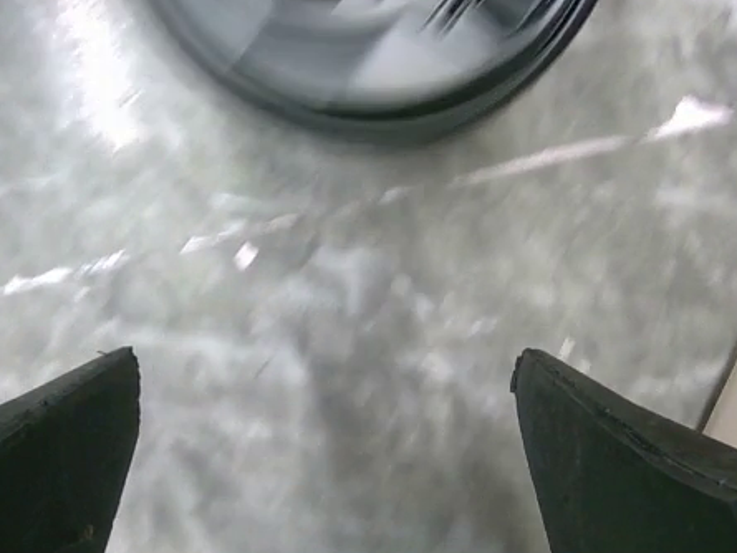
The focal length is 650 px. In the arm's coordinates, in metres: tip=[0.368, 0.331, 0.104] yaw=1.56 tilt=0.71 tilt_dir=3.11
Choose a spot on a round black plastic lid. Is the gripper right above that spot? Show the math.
Round black plastic lid: pixel (383, 14)
Going straight down, the gripper lands at: (334, 293)
Error right in the image ~ 0.010 m
Error up in the image ~ 0.069 m
Image right, in the arm's axes = (cos(yaw), sin(yaw)) = (cos(1.56), sin(1.56)) = (0.011, 1.000)
Image up, in the arm's axes = (-sin(yaw), cos(yaw)) = (-1.000, 0.011)
Move = error right * image right + error up * image up = 0.010 * (0.011, 1.000) + 0.069 * (-1.000, 0.011) = (-0.069, 0.011) m
Goal = tip + move = (0.368, 0.331) + (-0.069, 0.011) = (0.299, 0.342) m
Distance to move = sqrt((-0.069)**2 + 0.011**2) = 0.070 m
Lined up (within 0.02 m)? 0.070 >= 0.02, so no
